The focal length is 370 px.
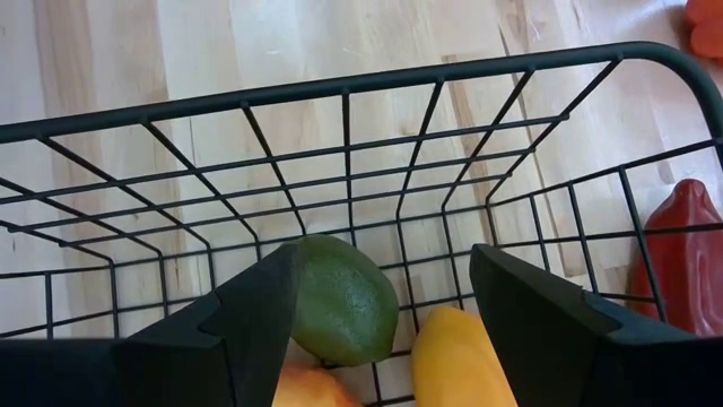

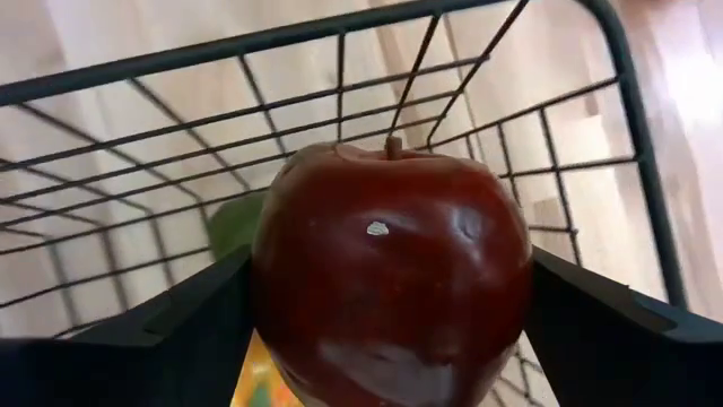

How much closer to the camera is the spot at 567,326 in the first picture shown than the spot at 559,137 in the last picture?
173 millimeters.
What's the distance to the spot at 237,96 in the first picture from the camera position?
100 millimeters.
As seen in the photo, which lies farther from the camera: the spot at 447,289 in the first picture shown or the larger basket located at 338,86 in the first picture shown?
The spot at 447,289 in the first picture shown.
